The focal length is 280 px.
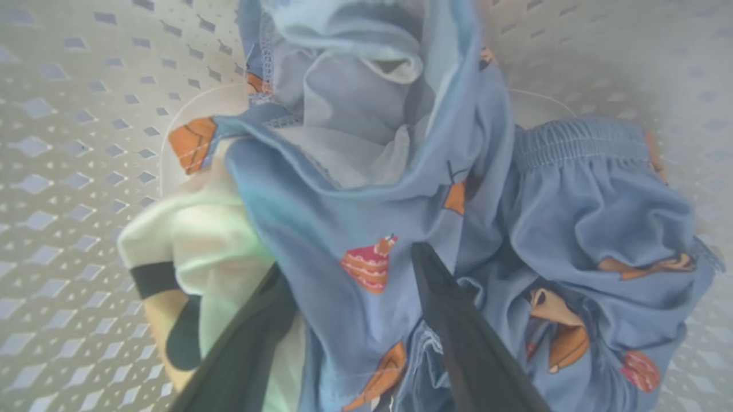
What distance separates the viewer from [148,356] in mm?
177

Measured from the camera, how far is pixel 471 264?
128 millimetres

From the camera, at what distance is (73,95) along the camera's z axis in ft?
0.438

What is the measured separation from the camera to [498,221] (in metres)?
0.127

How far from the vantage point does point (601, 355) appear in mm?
122

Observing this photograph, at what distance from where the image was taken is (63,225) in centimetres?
14.5
